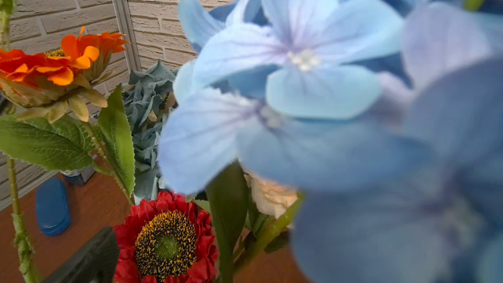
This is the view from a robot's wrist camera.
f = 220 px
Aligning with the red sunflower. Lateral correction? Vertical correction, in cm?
left 4.4 cm, down 8.6 cm
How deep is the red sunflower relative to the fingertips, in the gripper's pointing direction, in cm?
~4.5 cm
